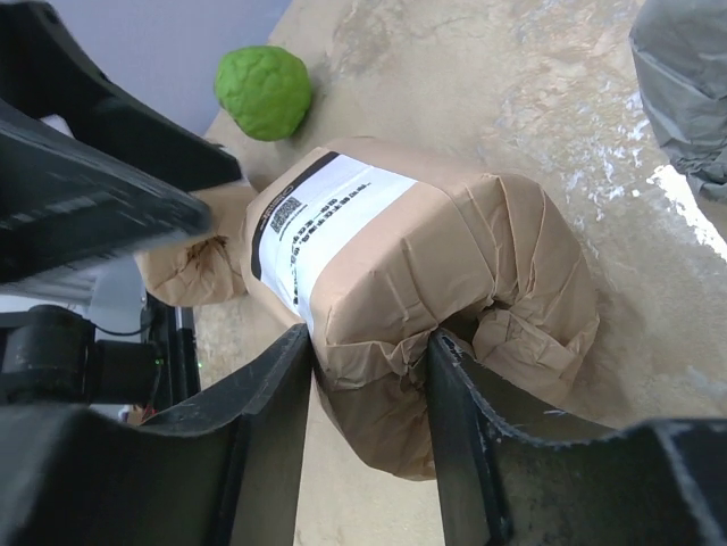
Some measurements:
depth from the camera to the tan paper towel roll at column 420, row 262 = 12 centimetres
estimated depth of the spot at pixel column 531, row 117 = 23 centimetres
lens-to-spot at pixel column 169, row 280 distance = 33 centimetres
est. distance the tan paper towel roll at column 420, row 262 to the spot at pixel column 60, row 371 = 38 centimetres
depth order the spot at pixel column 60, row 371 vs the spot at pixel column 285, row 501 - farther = the spot at pixel column 60, row 371
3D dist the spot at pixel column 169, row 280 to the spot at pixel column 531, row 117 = 27 centimetres
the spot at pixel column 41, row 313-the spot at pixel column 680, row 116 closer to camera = the spot at pixel column 680, row 116
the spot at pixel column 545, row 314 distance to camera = 14 centimetres
